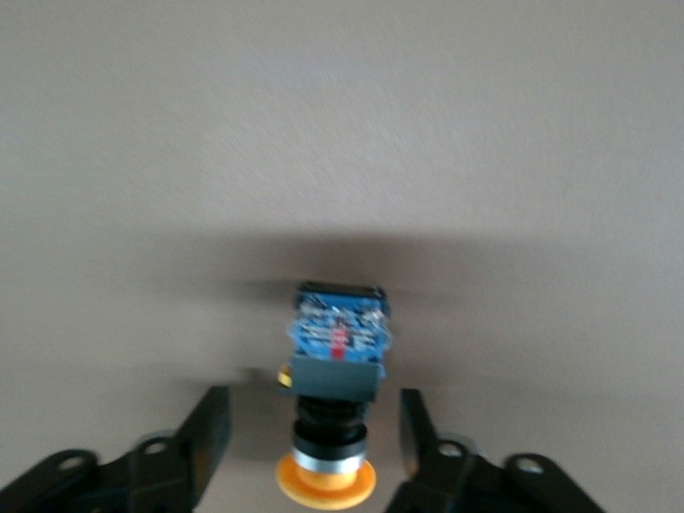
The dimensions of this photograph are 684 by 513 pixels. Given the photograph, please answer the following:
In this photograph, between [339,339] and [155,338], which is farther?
[155,338]

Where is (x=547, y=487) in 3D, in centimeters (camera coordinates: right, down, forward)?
(4.7, 5.4, 9.6)

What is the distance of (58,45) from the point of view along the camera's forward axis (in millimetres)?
166

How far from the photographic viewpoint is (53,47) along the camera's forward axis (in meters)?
0.166

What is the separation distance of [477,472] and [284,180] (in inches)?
4.84

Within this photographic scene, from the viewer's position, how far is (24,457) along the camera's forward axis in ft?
0.617

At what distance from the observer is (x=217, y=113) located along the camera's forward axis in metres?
0.167

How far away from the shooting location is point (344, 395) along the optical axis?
14.6 cm

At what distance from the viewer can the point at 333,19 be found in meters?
0.161

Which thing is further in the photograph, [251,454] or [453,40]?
[251,454]

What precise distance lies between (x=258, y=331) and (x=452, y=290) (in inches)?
3.32

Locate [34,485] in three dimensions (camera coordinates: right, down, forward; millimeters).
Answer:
(-74, 54, 98)

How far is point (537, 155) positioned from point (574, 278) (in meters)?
0.053

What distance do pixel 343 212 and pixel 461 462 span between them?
0.101 metres

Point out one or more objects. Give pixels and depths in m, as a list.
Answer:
- button (326, 469): 0.149 m

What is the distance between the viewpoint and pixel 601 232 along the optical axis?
168mm

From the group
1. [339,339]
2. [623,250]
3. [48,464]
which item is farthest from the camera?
[623,250]

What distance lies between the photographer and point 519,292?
172mm
